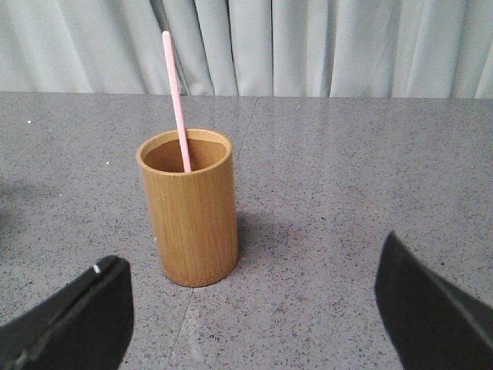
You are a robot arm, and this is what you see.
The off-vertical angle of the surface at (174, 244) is 0 deg.
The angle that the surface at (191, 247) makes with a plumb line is 0 deg.
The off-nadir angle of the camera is 55 deg.
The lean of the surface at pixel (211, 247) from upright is 0 deg.
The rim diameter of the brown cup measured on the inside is 7 cm.
